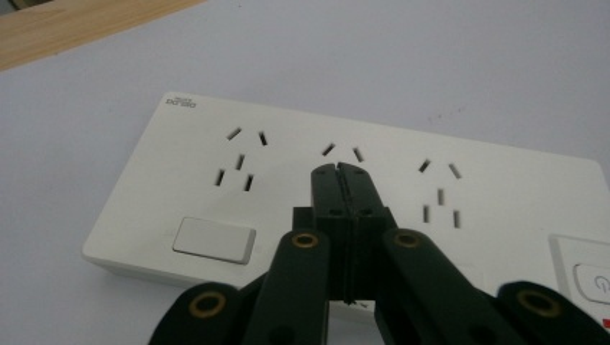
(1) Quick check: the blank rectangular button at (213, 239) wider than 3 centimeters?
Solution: nope
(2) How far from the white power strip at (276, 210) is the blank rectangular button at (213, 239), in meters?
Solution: It's about 0.027 meters.
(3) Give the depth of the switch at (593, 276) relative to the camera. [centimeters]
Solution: The switch at (593, 276) sits about 11.9 centimeters away.
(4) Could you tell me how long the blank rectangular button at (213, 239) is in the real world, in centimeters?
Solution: Best guess, 2.9 centimeters.
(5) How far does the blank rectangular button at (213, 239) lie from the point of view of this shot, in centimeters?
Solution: Depth: 12.0 centimeters.
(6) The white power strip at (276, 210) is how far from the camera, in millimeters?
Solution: Close to 127 millimeters.
